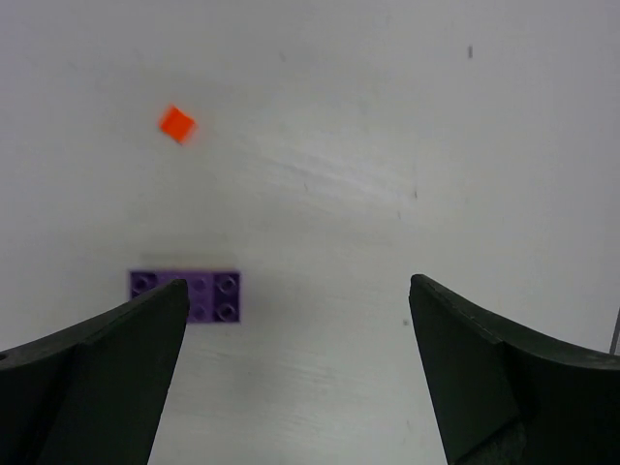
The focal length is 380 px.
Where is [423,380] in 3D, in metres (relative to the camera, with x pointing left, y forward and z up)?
(-0.077, 0.263, -0.100)

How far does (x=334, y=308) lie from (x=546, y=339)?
0.174 m

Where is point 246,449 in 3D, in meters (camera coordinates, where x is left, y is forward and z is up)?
(0.043, 0.247, -0.140)

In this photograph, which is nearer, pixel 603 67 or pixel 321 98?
pixel 321 98

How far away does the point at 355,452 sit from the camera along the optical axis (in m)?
0.258

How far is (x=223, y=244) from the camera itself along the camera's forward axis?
0.240m

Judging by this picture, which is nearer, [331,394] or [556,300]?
[331,394]

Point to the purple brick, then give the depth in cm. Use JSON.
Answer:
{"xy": [204, 294], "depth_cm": 22.1}

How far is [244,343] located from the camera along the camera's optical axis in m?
0.244

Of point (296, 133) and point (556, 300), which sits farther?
point (556, 300)

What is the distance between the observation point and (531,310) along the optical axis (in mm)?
273

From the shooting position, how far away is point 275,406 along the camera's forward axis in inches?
9.80

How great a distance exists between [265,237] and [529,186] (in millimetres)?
188

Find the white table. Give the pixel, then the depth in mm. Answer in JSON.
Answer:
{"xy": [387, 144], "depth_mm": 252}

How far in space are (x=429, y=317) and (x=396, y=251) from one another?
0.135 metres

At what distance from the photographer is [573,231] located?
27.5 centimetres

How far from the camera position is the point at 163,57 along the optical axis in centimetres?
23.0

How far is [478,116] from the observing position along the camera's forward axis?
10.27 inches

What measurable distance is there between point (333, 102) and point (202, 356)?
0.599 ft
